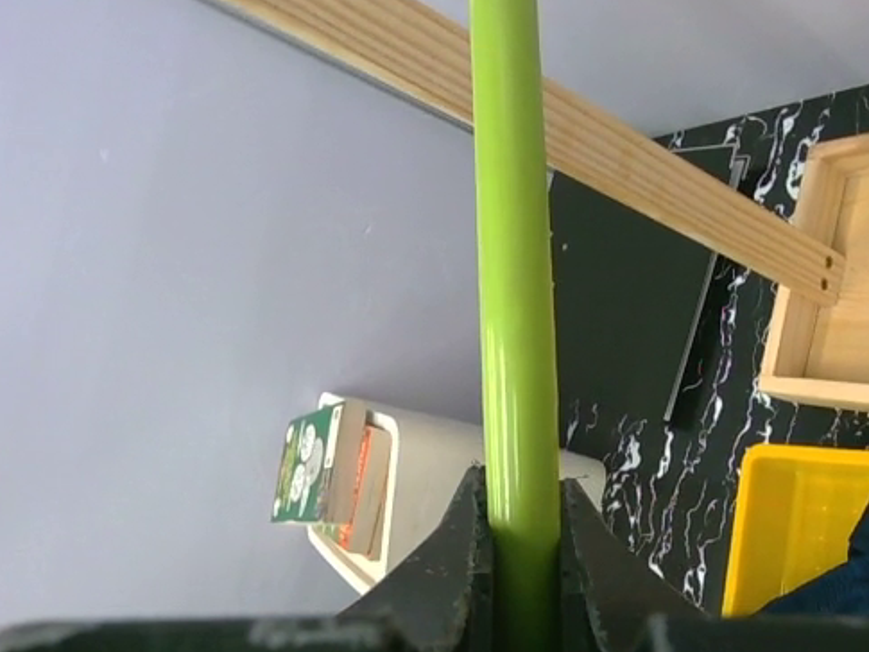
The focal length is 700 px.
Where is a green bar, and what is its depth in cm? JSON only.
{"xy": [518, 332], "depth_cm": 11.0}
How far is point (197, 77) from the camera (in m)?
0.802
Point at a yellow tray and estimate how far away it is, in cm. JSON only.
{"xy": [805, 495], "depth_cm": 62.9}
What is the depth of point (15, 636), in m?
0.034
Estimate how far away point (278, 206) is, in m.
0.870
